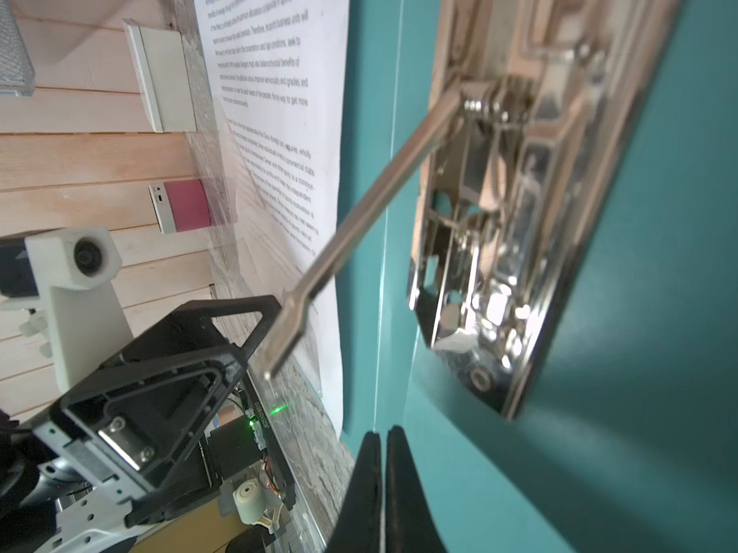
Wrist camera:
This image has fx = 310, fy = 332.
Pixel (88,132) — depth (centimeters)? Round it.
Looks like 44 cm.
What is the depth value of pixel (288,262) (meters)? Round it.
Roughly 0.19 m.
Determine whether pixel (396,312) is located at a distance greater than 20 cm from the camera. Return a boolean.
False
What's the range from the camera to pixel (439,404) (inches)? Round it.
Roughly 4 in.
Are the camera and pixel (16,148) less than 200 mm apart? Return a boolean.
False
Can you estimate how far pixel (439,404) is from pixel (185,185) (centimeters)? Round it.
I get 42 cm.
